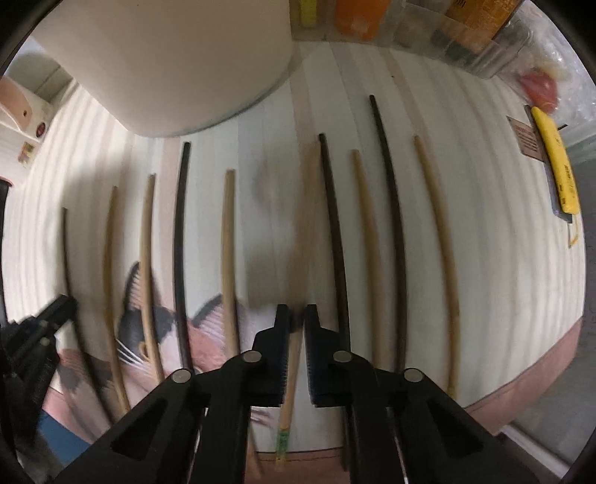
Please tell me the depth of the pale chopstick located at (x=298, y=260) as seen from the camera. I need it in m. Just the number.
0.131
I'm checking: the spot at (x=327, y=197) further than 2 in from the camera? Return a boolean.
True
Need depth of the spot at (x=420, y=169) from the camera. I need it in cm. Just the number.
13.4
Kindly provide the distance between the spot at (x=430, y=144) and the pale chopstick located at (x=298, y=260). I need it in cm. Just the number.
12.8
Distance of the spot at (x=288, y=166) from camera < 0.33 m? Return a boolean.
True
